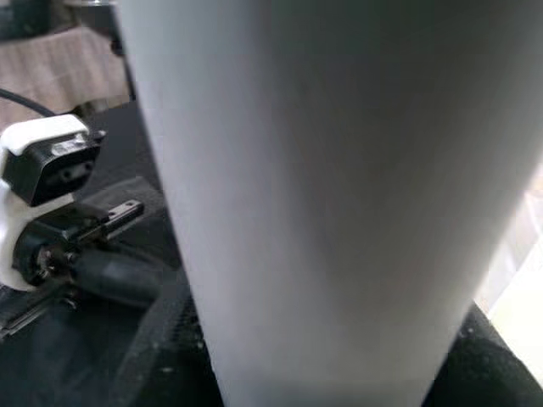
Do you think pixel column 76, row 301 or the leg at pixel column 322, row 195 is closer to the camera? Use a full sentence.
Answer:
From the camera's viewpoint, the closer of pixel column 76, row 301 and the leg at pixel column 322, row 195 is the leg at pixel column 322, row 195.
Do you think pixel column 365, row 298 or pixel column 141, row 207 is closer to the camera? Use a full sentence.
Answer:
From the camera's viewpoint, the closer of pixel column 365, row 298 and pixel column 141, row 207 is pixel column 365, row 298.
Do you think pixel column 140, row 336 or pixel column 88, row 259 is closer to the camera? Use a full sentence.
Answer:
From the camera's viewpoint, the closer of pixel column 140, row 336 and pixel column 88, row 259 is pixel column 140, row 336.
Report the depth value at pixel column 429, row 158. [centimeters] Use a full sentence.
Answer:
Pixel column 429, row 158 is at a depth of 4.7 centimetres.
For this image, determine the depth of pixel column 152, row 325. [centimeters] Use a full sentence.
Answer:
Pixel column 152, row 325 has a depth from the camera of 6.5 centimetres.
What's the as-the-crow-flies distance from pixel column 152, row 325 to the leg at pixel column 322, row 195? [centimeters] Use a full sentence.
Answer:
From pixel column 152, row 325 to the leg at pixel column 322, row 195 it is 4.2 centimetres.
